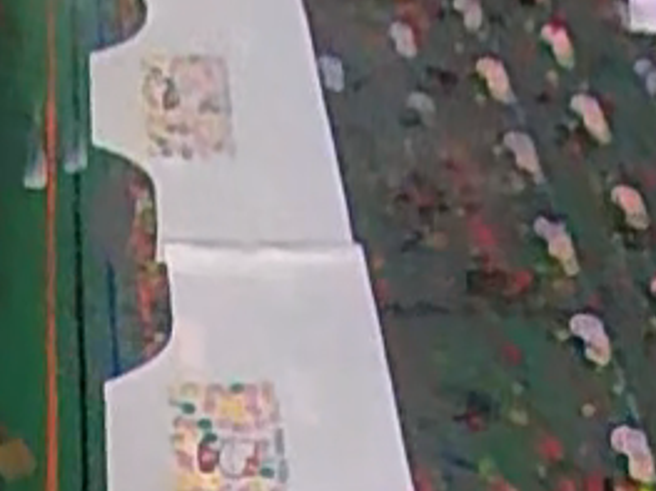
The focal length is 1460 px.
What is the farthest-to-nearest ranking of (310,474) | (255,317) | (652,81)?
(652,81) > (255,317) > (310,474)

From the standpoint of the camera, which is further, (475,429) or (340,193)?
(340,193)

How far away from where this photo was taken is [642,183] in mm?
864

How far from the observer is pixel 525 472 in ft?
2.23

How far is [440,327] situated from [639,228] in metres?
0.15

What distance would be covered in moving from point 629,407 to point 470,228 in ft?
0.46

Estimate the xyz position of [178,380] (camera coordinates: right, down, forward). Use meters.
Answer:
(-0.073, 0.065, 0.702)

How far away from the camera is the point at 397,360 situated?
722 mm

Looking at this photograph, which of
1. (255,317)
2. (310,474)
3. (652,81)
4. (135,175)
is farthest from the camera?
(652,81)

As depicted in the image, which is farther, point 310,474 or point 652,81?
point 652,81

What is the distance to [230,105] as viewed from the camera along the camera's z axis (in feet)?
2.95

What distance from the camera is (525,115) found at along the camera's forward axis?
0.92 m

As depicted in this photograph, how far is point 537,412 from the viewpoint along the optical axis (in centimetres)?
71.0

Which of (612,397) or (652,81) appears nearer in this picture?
(612,397)

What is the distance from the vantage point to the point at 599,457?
2.276 ft

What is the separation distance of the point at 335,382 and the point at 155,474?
0.346 feet

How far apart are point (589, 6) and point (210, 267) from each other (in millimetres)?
398

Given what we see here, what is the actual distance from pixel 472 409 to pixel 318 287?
10.3 cm

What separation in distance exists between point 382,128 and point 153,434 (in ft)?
0.89

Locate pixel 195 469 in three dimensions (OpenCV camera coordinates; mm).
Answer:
(-60, 101, 651)

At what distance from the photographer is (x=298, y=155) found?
0.85 meters

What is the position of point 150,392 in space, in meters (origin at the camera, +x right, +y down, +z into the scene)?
(-0.085, 0.070, 0.691)

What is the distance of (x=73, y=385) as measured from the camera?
27.75 inches
